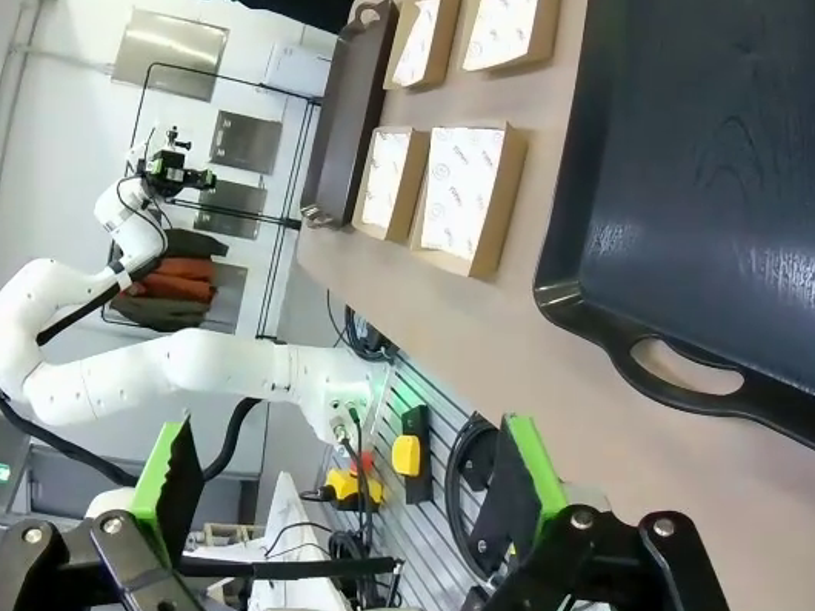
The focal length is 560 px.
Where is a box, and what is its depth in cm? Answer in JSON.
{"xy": [474, 170], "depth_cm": 52.5}
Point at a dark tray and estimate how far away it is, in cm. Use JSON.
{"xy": [351, 73], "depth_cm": 99.9}
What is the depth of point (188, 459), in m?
0.124
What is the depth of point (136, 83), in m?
3.937
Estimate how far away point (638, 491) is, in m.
0.300
